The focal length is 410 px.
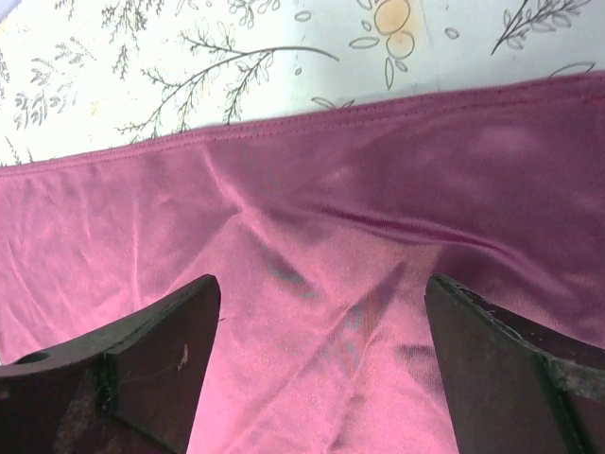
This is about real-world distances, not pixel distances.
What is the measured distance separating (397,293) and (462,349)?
0.179 ft

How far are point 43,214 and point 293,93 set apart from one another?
0.741 ft

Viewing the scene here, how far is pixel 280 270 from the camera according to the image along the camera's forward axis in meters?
0.191

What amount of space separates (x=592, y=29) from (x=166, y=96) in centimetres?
17.3

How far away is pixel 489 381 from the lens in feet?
0.295

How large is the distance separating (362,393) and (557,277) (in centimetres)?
9.8

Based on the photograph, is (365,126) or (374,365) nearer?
(365,126)

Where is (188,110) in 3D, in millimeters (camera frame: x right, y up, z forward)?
(-54, 55, 197)

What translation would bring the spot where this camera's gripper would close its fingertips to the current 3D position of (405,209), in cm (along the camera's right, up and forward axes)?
(3.1, 2.6, 0.1)

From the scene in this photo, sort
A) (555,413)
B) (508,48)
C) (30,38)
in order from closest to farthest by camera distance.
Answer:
(555,413), (508,48), (30,38)

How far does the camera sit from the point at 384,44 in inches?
5.51

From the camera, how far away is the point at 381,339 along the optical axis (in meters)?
0.170

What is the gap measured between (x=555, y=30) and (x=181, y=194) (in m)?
0.173

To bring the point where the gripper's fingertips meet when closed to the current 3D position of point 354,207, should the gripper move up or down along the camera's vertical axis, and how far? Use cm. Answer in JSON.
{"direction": "up", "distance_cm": 2.8}

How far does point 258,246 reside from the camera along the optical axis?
0.195 metres

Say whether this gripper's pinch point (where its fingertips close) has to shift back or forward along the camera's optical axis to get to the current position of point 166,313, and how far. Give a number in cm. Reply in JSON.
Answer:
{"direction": "back", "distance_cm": 4.5}

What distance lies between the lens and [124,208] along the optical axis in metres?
0.243

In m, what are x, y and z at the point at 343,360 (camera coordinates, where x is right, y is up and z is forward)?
(0.019, -0.061, 0.184)

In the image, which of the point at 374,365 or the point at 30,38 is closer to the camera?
the point at 374,365

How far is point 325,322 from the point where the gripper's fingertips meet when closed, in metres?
0.042

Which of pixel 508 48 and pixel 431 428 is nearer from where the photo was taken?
pixel 508 48

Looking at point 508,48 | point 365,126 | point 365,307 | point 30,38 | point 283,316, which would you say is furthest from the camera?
point 30,38

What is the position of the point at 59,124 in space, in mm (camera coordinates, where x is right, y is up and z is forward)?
(-149, 63, 257)

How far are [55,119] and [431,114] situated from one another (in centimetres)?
23.2

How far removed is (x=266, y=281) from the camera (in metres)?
0.197

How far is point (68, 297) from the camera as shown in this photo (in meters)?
0.307

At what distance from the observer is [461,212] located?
139 millimetres
